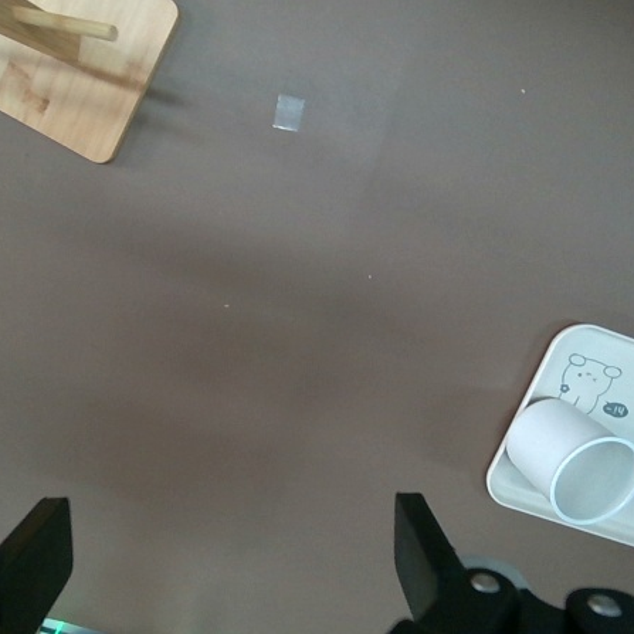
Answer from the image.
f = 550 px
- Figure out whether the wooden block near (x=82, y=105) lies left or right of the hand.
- left
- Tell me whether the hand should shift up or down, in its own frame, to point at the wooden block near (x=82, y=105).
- up
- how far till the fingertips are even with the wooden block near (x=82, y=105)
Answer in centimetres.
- 35.5 cm
